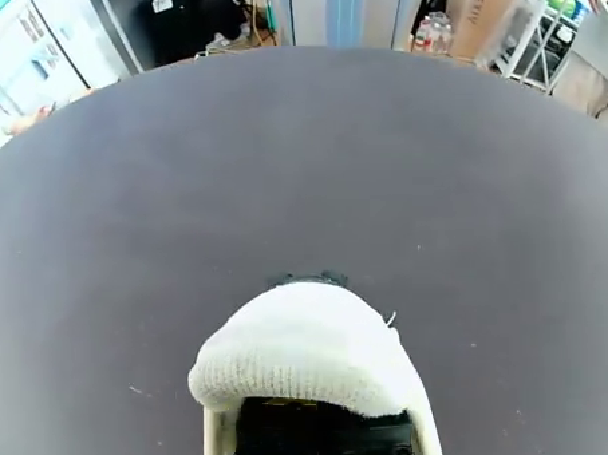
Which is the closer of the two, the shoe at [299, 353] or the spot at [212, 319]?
shoe at [299, 353]
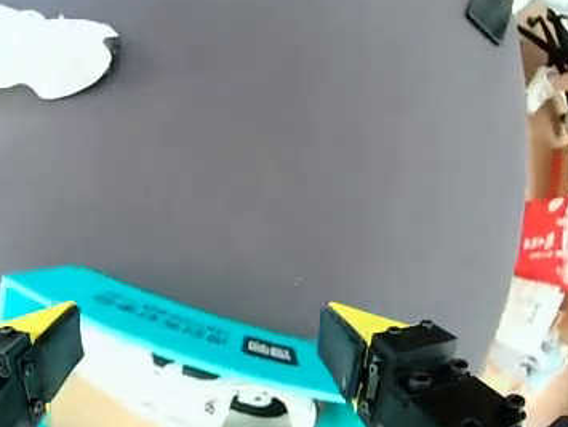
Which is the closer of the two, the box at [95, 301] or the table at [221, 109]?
box
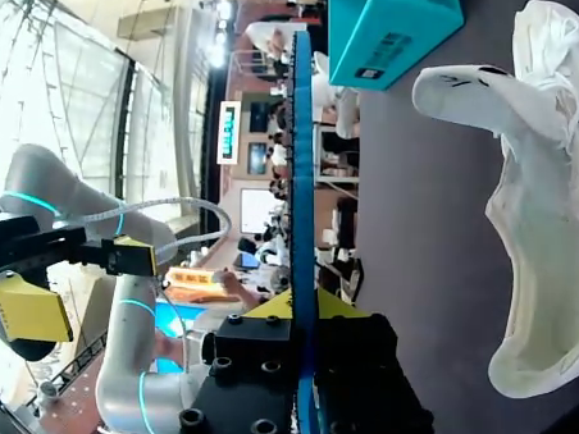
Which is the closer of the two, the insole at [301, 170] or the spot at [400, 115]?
insole at [301, 170]
